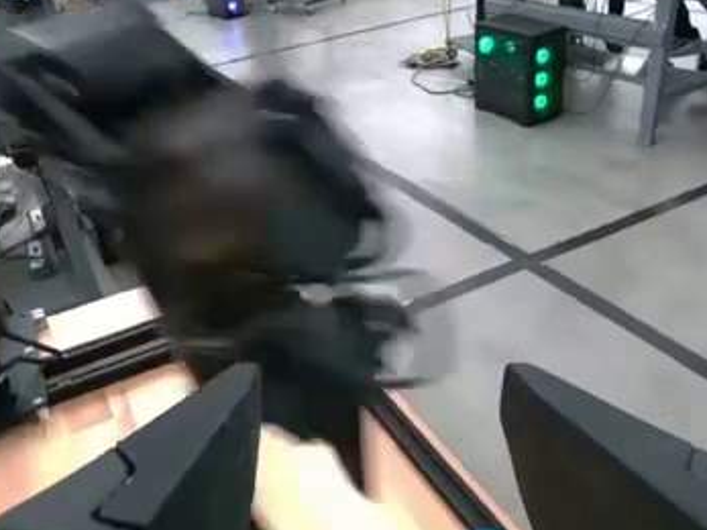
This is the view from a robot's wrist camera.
Say the depth of point (192, 33).
5.77 meters or so.

How much depth separates point (145, 121) from point (300, 11)?
Approximately 5.97 meters.

Which one is less deep in the scene, point (661, 157) or point (571, 94)?
That's point (661, 157).

If I'm looking through this camera, how far away is point (500, 459)?
Its depth is about 1.70 meters.

What's the 3D distance point (145, 121) to point (661, 157)?
roughly 3.29 meters

How far away from the viewer does point (414, 192) sit?
I'd say 3.05 meters.

How far is it from point (300, 11) over to point (571, 94)?
~3.40 meters

